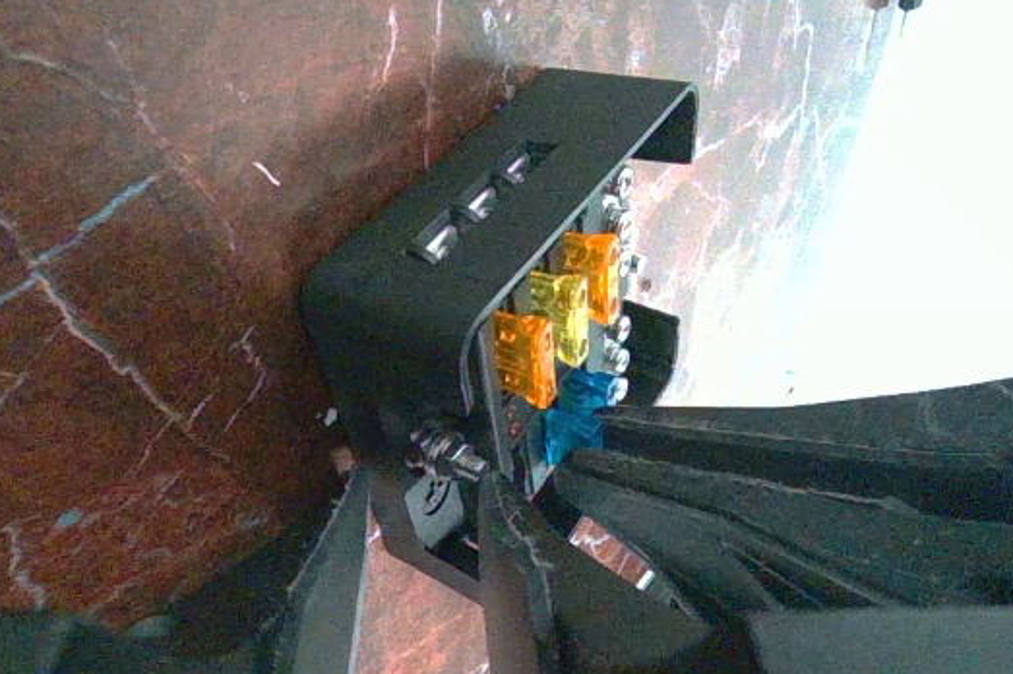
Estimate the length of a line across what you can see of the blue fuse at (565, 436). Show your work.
Actual size ≈ 1.2 cm
Edges: (545, 436), (601, 436)
Size in the image = 601 − 545 = 56 px
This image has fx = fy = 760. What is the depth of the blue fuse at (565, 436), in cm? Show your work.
Depth = focal length × actual size ÷ size in the image = 760 × 1.2 ÷ 56 = 16.3 cm
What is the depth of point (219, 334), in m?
0.112
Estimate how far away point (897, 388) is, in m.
0.641
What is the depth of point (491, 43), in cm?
14.4
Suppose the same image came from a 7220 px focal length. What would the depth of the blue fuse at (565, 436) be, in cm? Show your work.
Depth = focal length × actual size ÷ size in the image = 7220 × 1.2 ÷ 56 = 154.7 cm
